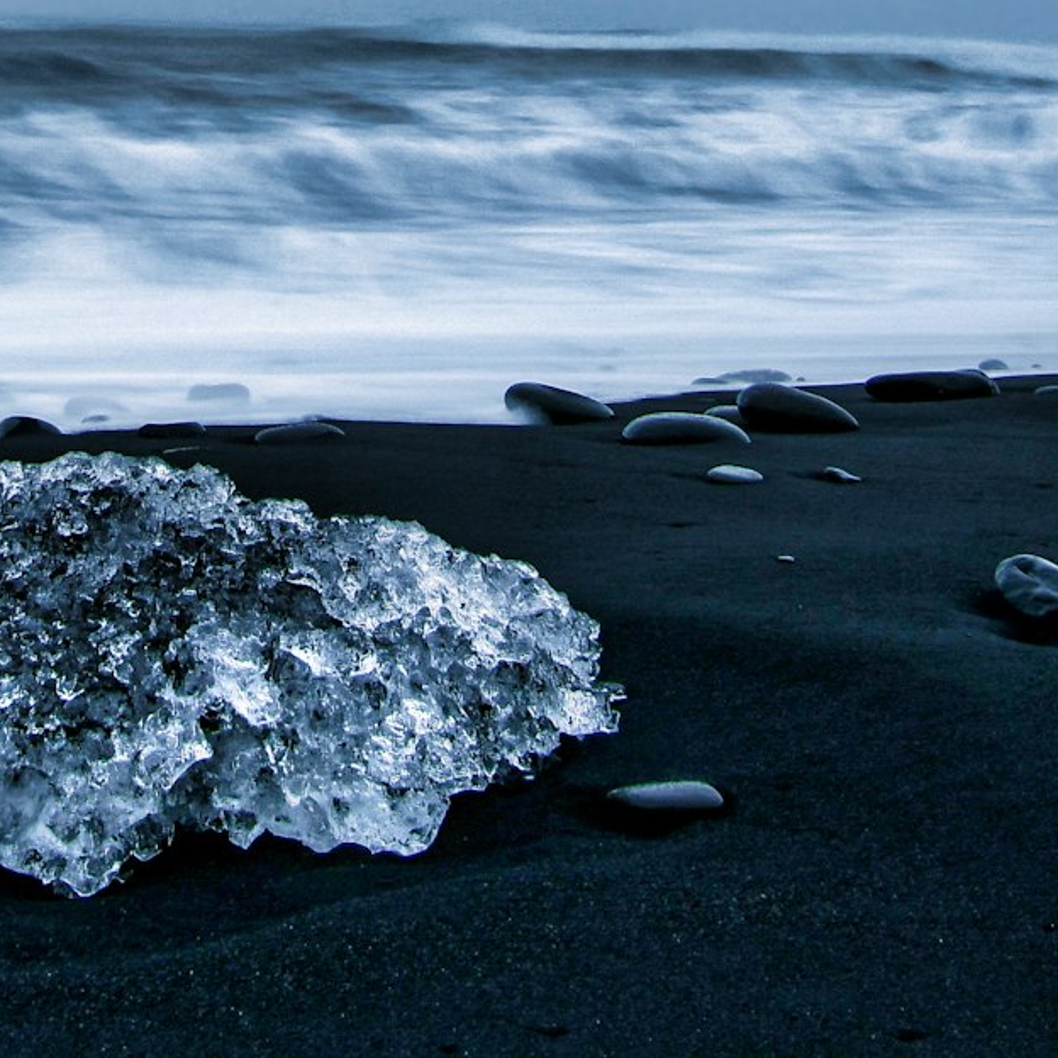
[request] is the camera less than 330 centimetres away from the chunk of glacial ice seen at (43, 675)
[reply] yes
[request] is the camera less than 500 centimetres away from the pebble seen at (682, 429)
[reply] yes
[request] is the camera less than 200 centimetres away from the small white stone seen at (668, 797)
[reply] yes
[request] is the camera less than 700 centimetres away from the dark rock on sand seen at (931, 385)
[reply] yes
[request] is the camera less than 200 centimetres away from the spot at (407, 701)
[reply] yes
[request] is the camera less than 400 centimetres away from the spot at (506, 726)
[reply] yes
